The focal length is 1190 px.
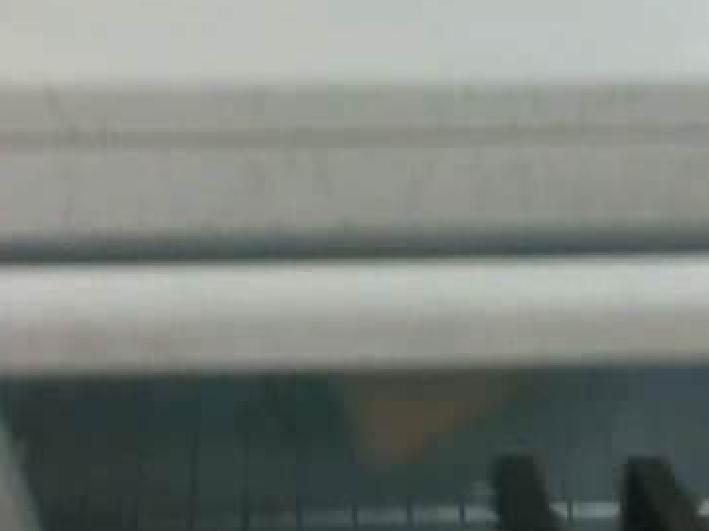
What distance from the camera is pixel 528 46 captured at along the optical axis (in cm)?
29.9

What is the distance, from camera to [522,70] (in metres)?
0.294

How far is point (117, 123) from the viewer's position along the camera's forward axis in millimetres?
295

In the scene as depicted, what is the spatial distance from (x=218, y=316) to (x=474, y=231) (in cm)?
8.2

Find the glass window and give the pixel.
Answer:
(352, 447)

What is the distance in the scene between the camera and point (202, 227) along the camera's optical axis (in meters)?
0.315

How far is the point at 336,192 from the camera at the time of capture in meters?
0.310

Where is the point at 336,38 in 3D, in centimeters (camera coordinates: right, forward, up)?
(-0.4, 30.0, 5.7)

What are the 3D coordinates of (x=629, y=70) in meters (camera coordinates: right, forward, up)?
(0.068, 0.294, 0.048)

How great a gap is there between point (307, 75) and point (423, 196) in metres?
0.045

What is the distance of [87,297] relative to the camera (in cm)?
27.2

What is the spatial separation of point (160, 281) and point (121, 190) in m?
0.042

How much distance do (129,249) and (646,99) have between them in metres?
0.139

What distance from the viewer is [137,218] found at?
1.023 ft

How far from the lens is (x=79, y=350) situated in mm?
275
